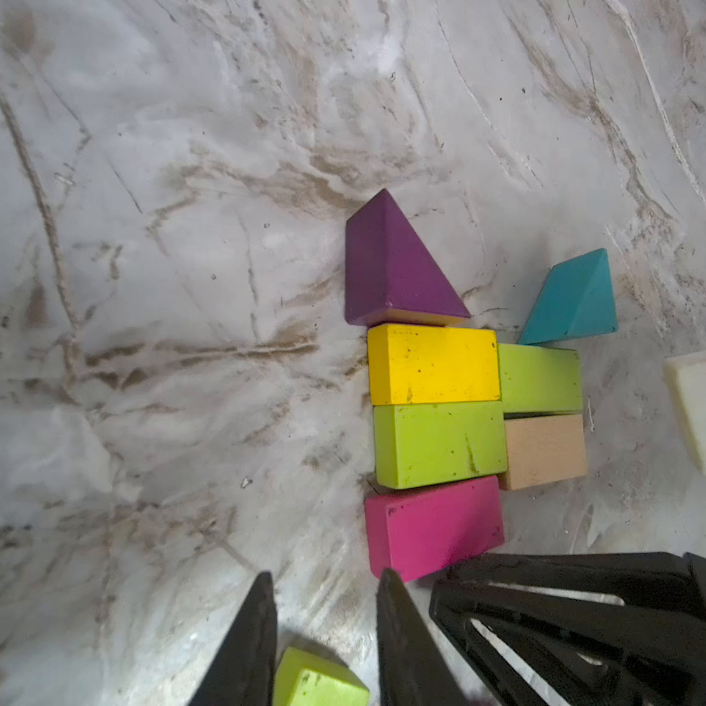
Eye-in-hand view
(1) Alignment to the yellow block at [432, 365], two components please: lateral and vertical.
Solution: Right 43 millimetres / up 16 millimetres.
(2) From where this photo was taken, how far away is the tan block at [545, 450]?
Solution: 189 millimetres.
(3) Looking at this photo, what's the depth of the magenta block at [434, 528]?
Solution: 154 millimetres.
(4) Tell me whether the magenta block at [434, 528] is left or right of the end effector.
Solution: Right.
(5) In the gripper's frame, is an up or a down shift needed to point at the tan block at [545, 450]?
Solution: Down.
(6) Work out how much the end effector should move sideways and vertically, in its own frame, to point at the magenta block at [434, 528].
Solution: Right 42 millimetres / down 34 millimetres.
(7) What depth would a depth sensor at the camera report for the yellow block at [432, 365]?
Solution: 161 millimetres.
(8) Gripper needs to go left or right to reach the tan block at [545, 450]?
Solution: Right.
